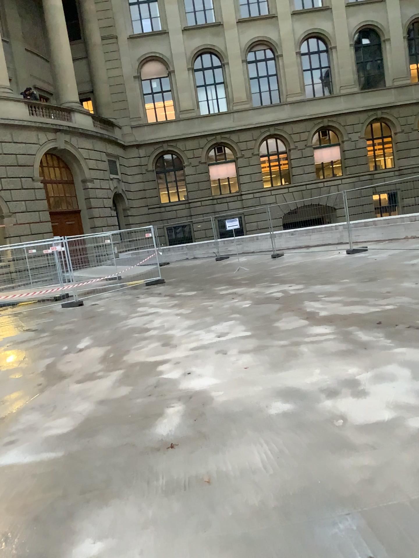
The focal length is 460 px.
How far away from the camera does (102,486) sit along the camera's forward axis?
2.81 meters

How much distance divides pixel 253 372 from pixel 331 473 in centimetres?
201

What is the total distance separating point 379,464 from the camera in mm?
2576

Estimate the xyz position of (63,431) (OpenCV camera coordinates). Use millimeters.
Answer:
(-1176, 1287, 3750)

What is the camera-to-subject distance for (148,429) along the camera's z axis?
3.56 m

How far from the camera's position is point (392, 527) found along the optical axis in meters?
2.07

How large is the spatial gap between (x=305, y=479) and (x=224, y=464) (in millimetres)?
529

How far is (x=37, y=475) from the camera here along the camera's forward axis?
3.07 m

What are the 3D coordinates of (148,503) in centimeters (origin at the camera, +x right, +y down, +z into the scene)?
(-33, 127, 255)

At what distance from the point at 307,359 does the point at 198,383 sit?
3.70 ft

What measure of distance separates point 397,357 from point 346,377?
620 mm

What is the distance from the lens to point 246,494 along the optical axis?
8.15 ft

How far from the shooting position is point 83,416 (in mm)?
4031

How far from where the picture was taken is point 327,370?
4.23 metres

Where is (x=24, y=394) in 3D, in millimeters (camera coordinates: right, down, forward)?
(-1950, 1287, 4895)

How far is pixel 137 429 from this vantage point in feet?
11.8
